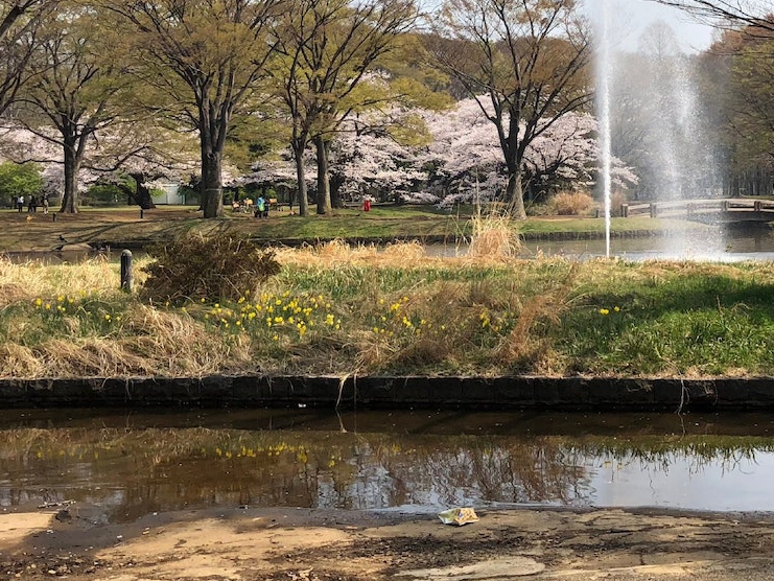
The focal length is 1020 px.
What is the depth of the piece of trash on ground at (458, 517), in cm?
586.7
